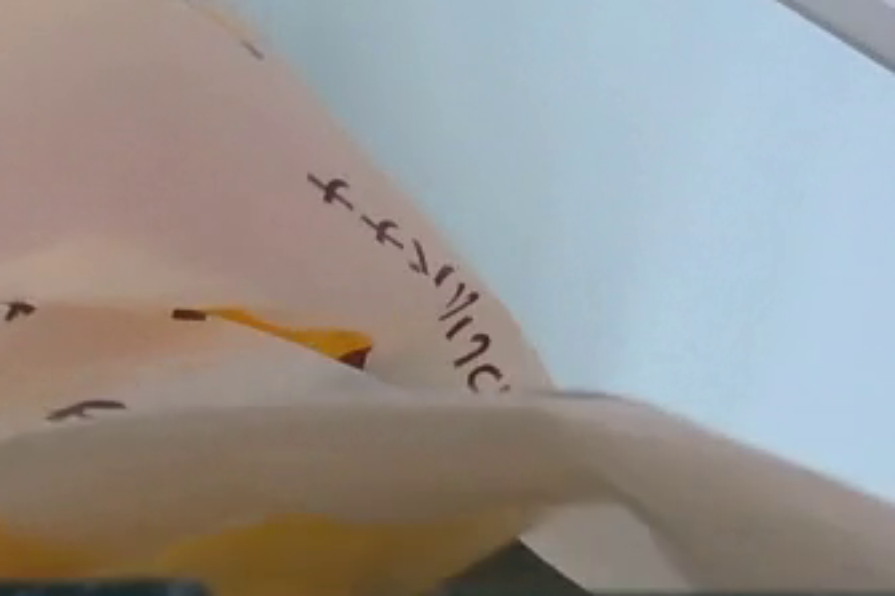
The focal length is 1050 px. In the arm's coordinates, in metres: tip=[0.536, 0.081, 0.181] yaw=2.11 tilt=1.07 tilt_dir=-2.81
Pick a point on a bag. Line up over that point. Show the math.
Bag: at (28, 223)
Going straight down, the gripper lands at: (168, 419)
Error right in the picture ≈ -0.040 m
Error up in the picture ≈ 0.051 m
Picture right, in the arm's axes = (cos(yaw), sin(yaw)) = (cos(2.11), sin(2.11)) = (-0.513, 0.858)
Picture up, in the arm's axes = (-sin(yaw), cos(yaw)) = (-0.858, -0.513)
Move = error right × picture right + error up × picture up = -0.040 × (-0.513, 0.858) + 0.051 × (-0.858, -0.513) = (-0.023, -0.060) m
New position = tip + move = (0.536, 0.081) + (-0.023, -0.060) = (0.513, 0.021) m
Length of the move = √((-0.023)² + (-0.060)²) = 0.064 m
Lined up before the move (within 0.02 m)? 0.064 ≥ 0.02, so no
